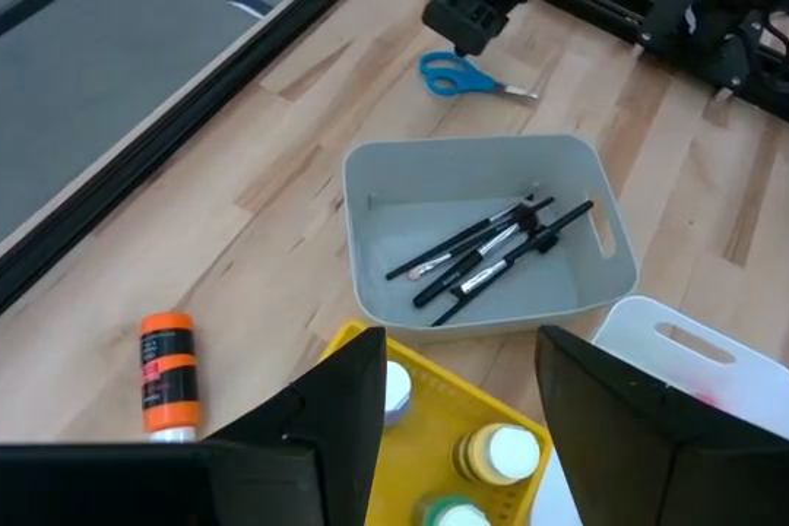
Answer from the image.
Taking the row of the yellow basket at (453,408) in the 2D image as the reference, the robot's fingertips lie above it.
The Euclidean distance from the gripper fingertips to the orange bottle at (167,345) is 10.9 in.
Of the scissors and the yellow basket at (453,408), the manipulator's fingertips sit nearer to the yellow basket.
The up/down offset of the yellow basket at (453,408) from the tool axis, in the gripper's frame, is 6.0 in down.
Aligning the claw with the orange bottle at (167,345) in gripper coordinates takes 7.2 in left and 4.0 in down.
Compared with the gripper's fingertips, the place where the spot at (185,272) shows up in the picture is higher.
